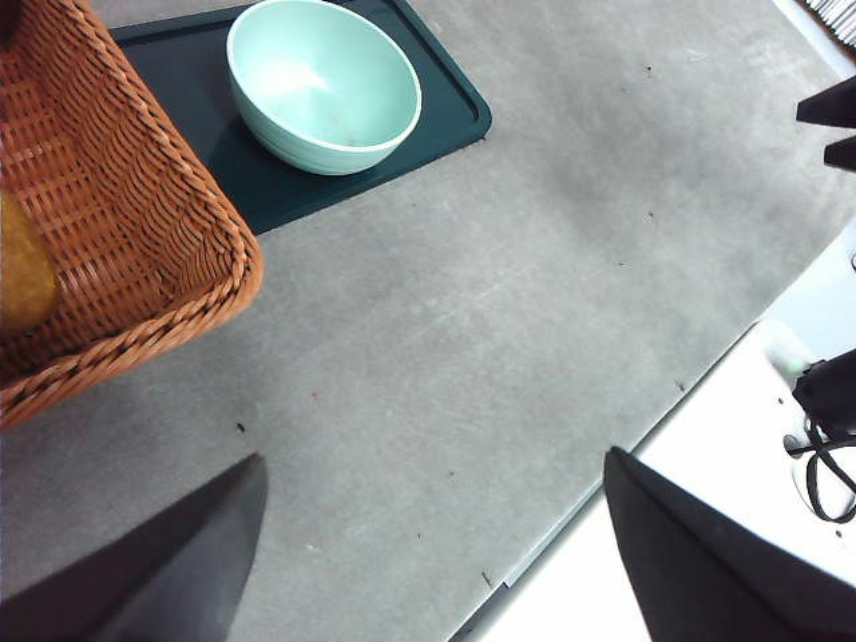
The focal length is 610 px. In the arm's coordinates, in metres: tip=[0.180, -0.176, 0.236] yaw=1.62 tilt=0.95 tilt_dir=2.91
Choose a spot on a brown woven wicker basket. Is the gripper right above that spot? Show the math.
Brown woven wicker basket: at (155, 254)
Going straight down, the gripper lands at: (286, 598)
Gap right in the image ≈ -0.093 m
Gap up in the image ≈ 0.163 m
Image right, in the arm's axes = (cos(yaw), sin(yaw)) = (cos(1.62), sin(1.62)) = (-0.049, 0.999)
Image up, in the arm's axes = (-sin(yaw), cos(yaw)) = (-0.999, -0.049)
Move = gap right × image right + gap up × image up = -0.093 × (-0.049, 0.999) + 0.163 × (-0.999, -0.049) = (-0.158, -0.101) m
Goal = tip + move = (0.180, -0.176) + (-0.158, -0.101) = (0.022, -0.277) m
Length of the move = √((-0.158)² + (-0.101)²) = 0.188 m
Lined up (within 0.02 m)? 0.188 ≥ 0.02, so no
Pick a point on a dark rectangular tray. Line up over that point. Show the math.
Dark rectangular tray: at (177, 54)
Going straight down, the gripper lands at: (286, 598)
Gap right in the image ≈ -0.114 m
Gap up in the image ≈ 0.325 m
Image right, in the arm's axes = (cos(yaw), sin(yaw)) = (cos(1.62), sin(1.62)) = (-0.049, 0.999)
Image up, in the arm's axes = (-sin(yaw), cos(yaw)) = (-0.999, -0.049)
Move = gap right × image right + gap up × image up = -0.114 × (-0.049, 0.999) + 0.325 × (-0.999, -0.049) = (-0.319, -0.130) m
Goal = tip + move = (0.180, -0.176) + (-0.319, -0.130) = (-0.139, -0.306) m
Length of the move = √((-0.319)² + (-0.130)²) = 0.344 m
Lined up already (within 0.02 m)? 0.344 ≥ 0.02, so no
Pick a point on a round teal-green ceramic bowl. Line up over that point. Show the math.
Round teal-green ceramic bowl: at (325, 87)
Going straight down, the gripper lands at: (286, 598)
Gap right in the image ≈ -0.016 m (measured in the arm's xy plane; from this camera angle, the point appears right of the landing spot)
Gap up in the image ≈ 0.328 m
Image right, in the arm's axes = (cos(yaw), sin(yaw)) = (cos(1.62), sin(1.62)) = (-0.049, 0.999)
Image up, in the arm's axes = (-sin(yaw), cos(yaw)) = (-0.999, -0.049)
Move = gap right × image right + gap up × image up = -0.016 × (-0.049, 0.999) + 0.328 × (-0.999, -0.049) = (-0.327, -0.032) m
Goal = tip + move = (0.180, -0.176) + (-0.327, -0.032) = (-0.147, -0.208) m
Length of the move = √((-0.327)² + (-0.032)²) = 0.329 m
Lined up already (within 0.02 m)? 0.329 ≥ 0.02, so no
